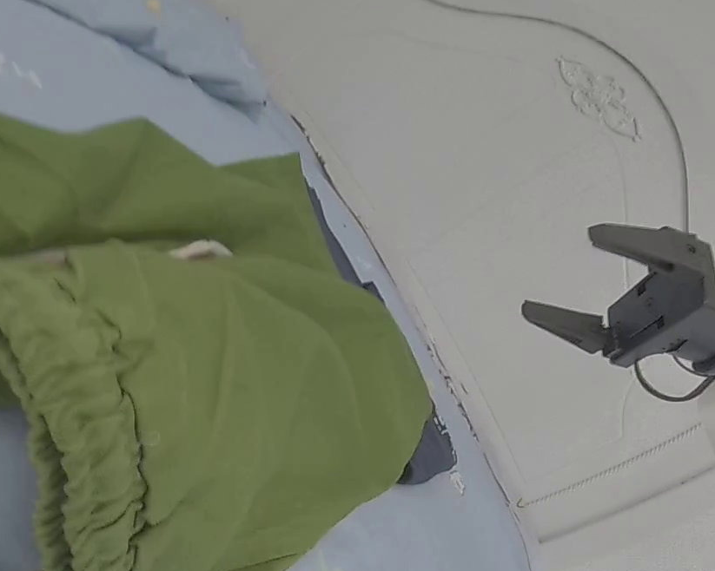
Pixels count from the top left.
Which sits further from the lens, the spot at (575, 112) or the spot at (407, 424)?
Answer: the spot at (575, 112)
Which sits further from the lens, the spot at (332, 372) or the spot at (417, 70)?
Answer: the spot at (417, 70)
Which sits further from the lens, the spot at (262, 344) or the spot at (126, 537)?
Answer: the spot at (262, 344)
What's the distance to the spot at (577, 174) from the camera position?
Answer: 34.1 in
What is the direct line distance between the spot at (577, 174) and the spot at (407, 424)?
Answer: 26.9 in
